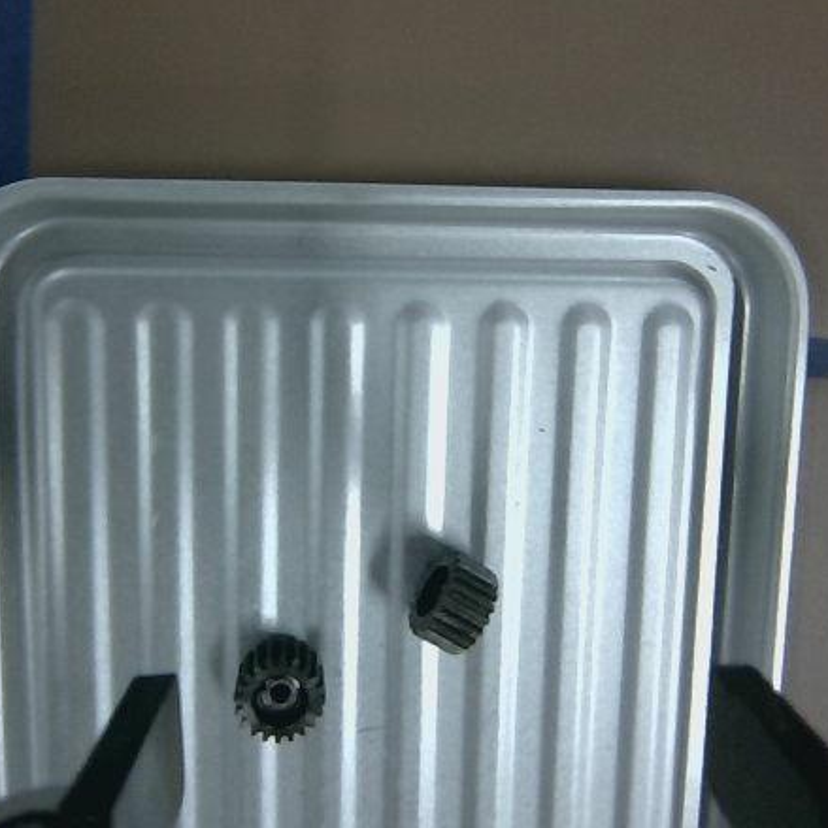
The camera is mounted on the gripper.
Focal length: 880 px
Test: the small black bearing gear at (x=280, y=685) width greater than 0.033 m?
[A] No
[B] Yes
[A]
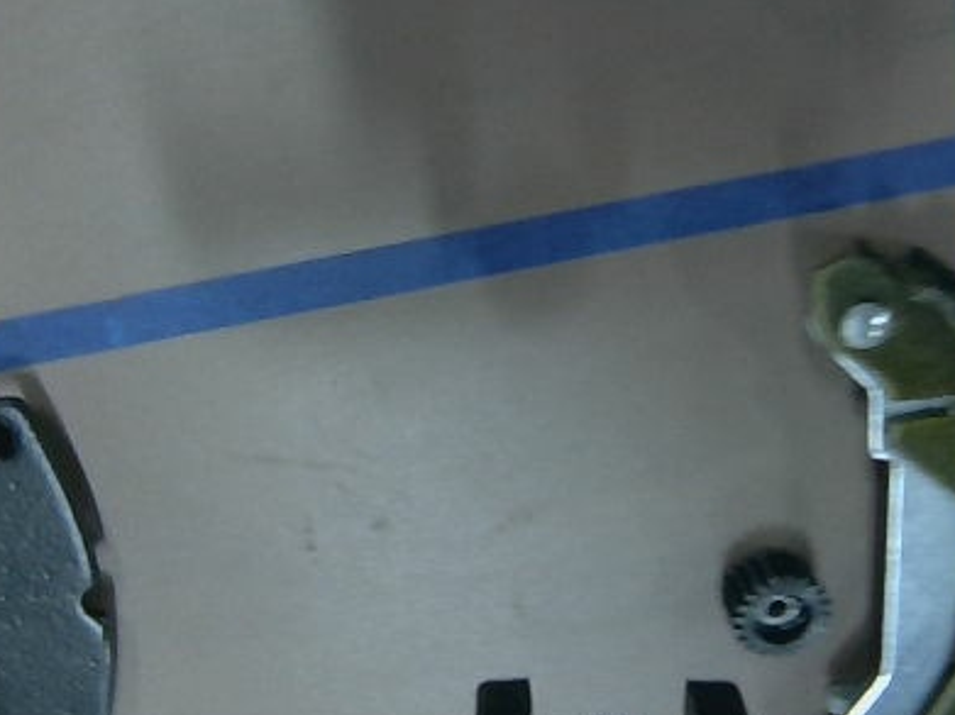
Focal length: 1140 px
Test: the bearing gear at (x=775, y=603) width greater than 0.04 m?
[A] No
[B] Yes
[A]
